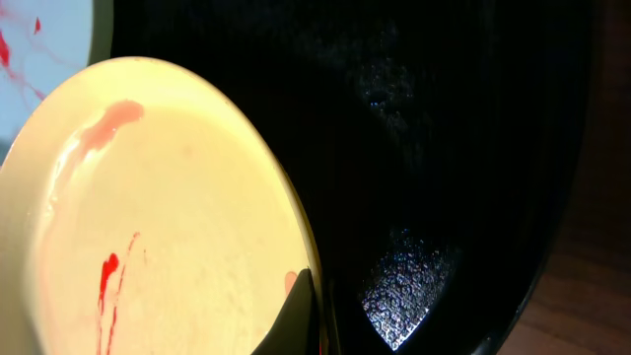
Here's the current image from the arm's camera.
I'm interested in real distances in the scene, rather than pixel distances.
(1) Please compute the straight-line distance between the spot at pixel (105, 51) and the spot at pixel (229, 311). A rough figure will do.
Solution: 132 millimeters
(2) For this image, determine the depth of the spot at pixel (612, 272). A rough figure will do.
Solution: 97 millimeters
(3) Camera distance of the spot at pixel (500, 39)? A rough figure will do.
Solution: 97 millimeters
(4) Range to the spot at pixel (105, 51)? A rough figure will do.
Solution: 150 millimeters
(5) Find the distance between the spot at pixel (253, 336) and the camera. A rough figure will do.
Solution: 116 millimeters
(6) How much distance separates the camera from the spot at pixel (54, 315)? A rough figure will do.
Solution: 161 millimeters
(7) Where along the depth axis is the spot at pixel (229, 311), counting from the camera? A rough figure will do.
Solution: 120 millimeters
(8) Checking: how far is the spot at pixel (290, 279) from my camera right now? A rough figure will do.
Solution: 108 millimeters
